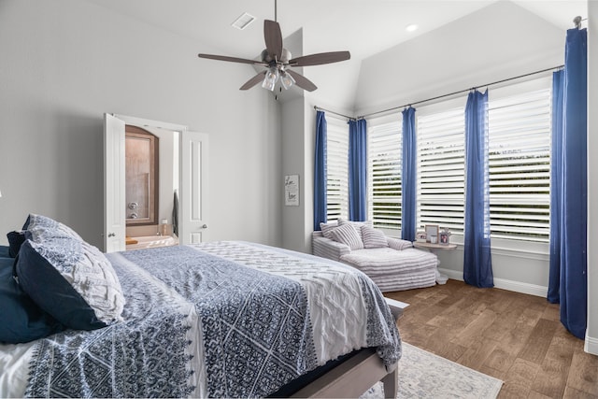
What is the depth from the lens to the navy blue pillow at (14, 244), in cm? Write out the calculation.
Edge pixels: (15, 230), (15, 258)
Actual size parallel to the image plane ≈ 15.3 cm
Size in the image = 258 − 230 = 28 px
Focal length ≈ 290 px
Depth = focal length × actual size ÷ size in the image = 290 × 15.3 ÷ 28 = 158.5 cm
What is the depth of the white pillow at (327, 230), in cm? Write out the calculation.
Edge pixels: (319, 225), (338, 225)
Actual size parallel to the image plane ≈ 28.9 cm
Size in the image = 338 − 319 = 19 px
Depth = focal length × actual size ÷ size in the image = 290 × 28.9 ÷ 19 = 441.1 cm
